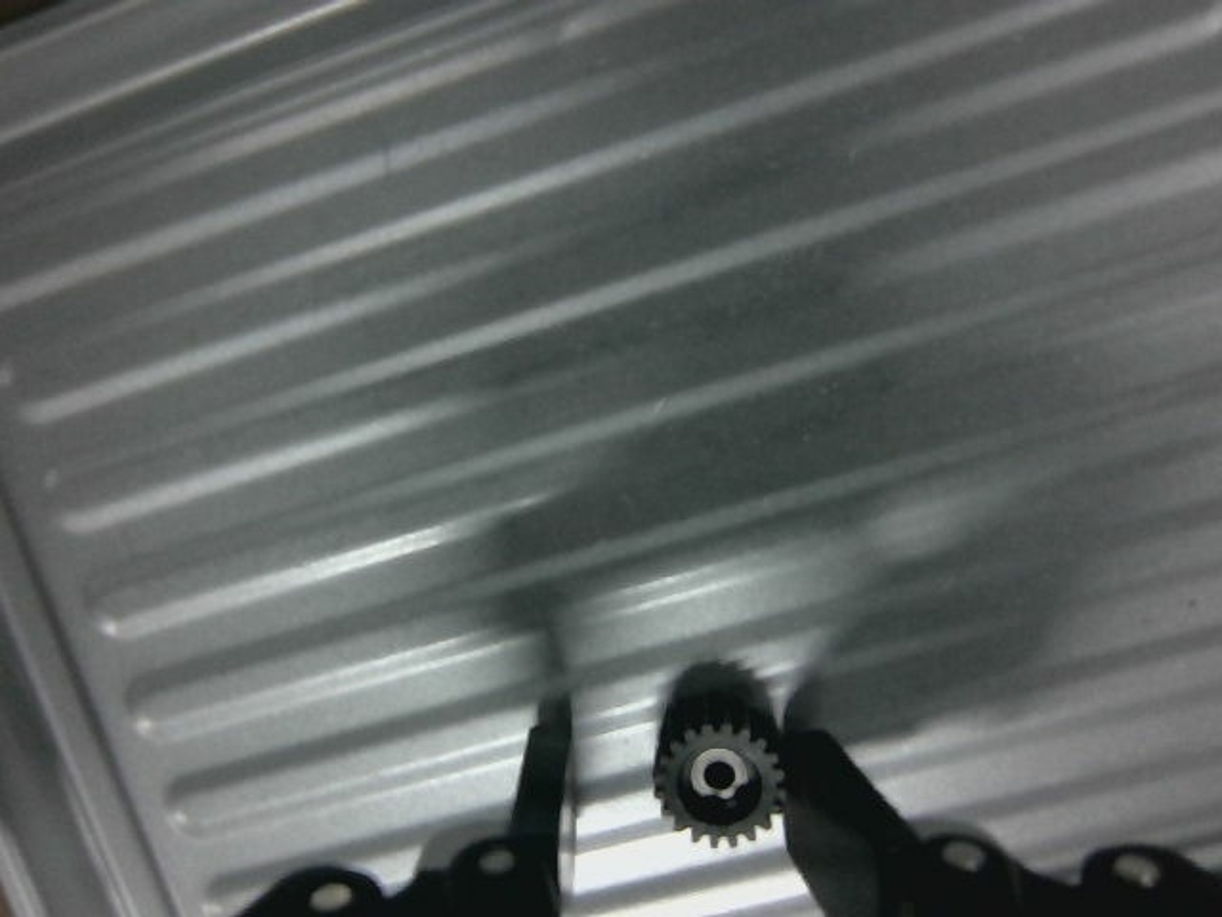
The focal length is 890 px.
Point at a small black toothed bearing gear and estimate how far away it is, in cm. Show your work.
Pixel: (718, 782)
Endpoints: (717, 663), (717, 841)
Apparent size = 841 - 663 = 178 px
Real size ≈ 2.8 cm
Distance from the camera = focal length * real size / apparent size = 890 * 2.8 / 178 = 14.0 cm
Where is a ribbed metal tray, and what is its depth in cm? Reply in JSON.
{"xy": [659, 335], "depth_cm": 14.2}
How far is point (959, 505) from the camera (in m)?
0.142
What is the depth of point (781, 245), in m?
0.139
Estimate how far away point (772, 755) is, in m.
0.143
